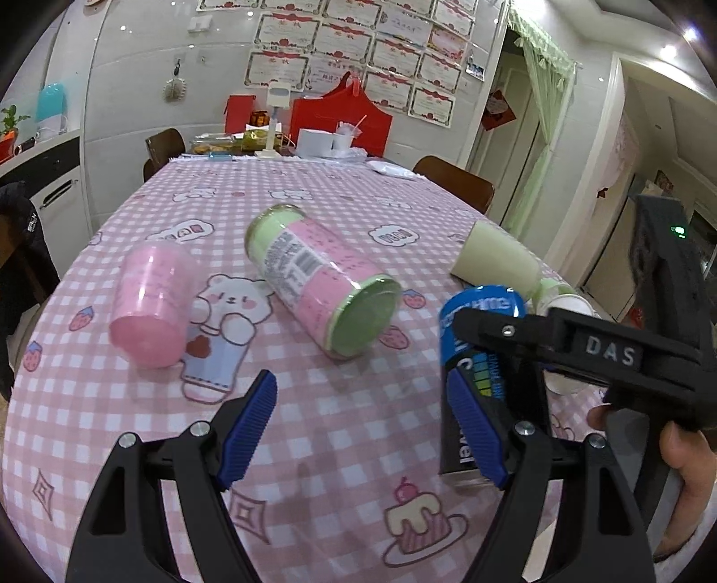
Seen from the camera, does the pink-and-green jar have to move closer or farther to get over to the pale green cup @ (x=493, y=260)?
Farther
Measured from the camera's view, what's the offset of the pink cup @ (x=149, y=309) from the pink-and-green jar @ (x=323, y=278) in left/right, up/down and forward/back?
9.5 cm left; 1.8 cm down; 4.6 cm back
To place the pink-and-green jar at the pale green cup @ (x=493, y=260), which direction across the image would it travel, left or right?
Right
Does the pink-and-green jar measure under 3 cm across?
Nope
